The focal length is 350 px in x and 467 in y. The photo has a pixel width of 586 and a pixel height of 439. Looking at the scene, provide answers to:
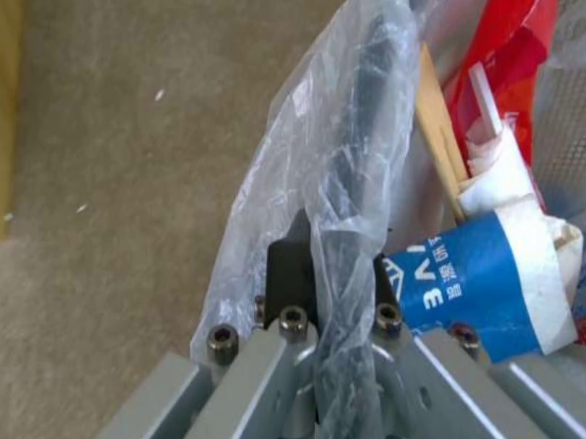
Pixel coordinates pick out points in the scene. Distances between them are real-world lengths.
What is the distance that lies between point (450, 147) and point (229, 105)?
402 mm

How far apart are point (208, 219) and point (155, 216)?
0.062m

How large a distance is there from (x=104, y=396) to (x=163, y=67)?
331 millimetres

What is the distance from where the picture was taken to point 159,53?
0.502 m

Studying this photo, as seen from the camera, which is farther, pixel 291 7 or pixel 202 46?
pixel 291 7

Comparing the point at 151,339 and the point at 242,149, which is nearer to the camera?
the point at 151,339

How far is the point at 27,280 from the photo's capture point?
1.172ft

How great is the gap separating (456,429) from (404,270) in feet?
0.269

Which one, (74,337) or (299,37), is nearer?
(74,337)

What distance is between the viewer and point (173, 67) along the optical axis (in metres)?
0.500

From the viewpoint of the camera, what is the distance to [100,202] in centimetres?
40.6

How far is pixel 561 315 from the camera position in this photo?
140mm

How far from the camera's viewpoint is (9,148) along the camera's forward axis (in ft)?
1.279

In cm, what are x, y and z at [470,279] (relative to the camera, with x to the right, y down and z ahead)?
(7.2, 1.8, 14.3)

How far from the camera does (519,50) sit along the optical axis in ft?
0.385

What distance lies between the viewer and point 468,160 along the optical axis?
0.153 metres

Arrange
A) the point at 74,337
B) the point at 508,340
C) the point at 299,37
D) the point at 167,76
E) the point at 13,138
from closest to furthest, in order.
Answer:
the point at 508,340 → the point at 74,337 → the point at 13,138 → the point at 167,76 → the point at 299,37

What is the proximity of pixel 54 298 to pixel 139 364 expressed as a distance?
0.340ft

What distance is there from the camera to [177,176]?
44.6 cm

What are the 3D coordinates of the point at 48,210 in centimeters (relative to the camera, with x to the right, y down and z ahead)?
(-27.6, -0.8, 38.7)

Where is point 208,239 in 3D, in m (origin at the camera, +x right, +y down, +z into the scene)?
(-0.103, 0.018, 0.429)

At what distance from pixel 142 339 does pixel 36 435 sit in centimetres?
11.2

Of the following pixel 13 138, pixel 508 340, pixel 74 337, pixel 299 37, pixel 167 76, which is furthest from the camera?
pixel 299 37
